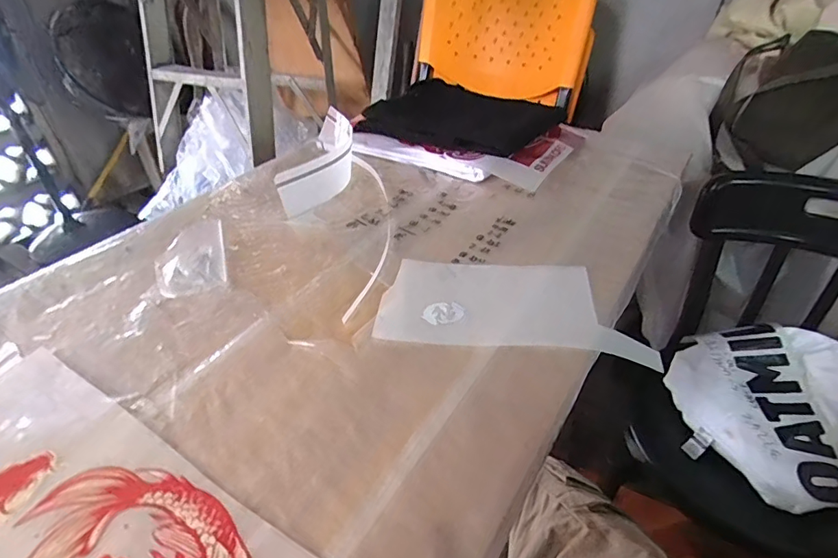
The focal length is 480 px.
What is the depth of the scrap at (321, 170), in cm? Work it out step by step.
Edge pixels: (352, 126), (284, 212)
Physical span ~ 15.5 cm
Apparent span = sqrt((352 - 284)**2 + (212 - 126)**2) = 110 px
Distance = focal length * physical span / apparent span = 480 * 15.5 / 110 = 67.6 cm
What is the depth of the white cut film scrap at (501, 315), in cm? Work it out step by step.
Edge pixels: (374, 320), (659, 352)
Physical span ~ 29.0 cm
Apparent span = sqrt((659 - 374)**2 + (352 - 320)**2) = 287 px
Distance = focal length * physical span / apparent span = 480 * 29.0 / 287 = 48.5 cm
